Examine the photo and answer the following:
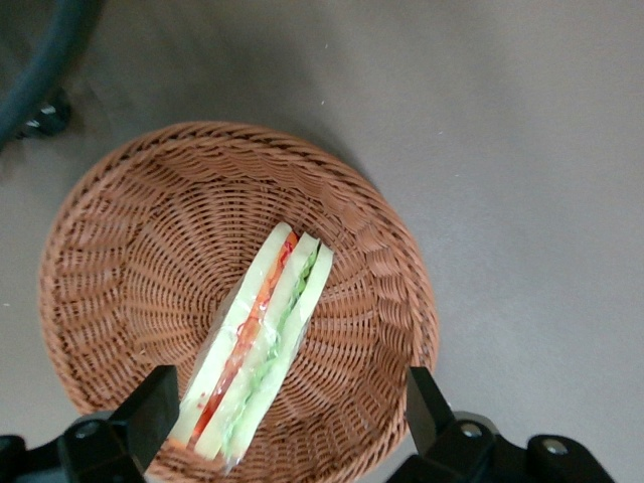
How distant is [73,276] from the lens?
29.7 centimetres

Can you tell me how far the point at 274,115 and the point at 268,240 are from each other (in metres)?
0.098

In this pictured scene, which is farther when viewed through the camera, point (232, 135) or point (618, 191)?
point (618, 191)

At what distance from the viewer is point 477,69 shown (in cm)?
27.0

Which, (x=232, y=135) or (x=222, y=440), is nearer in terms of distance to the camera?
(x=222, y=440)

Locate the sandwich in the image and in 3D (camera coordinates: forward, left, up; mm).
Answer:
(265, 337), at (240, 37, -56)

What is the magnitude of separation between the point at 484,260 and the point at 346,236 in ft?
0.354

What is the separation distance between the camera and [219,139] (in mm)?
249

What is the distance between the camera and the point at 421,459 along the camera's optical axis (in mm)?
86

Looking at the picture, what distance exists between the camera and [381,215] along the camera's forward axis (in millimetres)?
246

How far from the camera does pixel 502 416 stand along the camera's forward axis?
32.7 centimetres

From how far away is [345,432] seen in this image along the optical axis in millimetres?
309

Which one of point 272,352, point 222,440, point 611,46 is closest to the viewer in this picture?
point 222,440

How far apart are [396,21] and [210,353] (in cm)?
25.1

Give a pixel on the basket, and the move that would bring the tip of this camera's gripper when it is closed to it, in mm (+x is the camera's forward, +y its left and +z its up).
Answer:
[121, 231], offset (145, 150, 64)

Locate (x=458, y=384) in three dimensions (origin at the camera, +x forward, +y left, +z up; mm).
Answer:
(325, -112, -116)

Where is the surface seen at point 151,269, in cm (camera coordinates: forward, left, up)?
(32.0, 14.3, -1.8)

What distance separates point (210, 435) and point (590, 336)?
287mm

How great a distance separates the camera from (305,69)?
283 mm
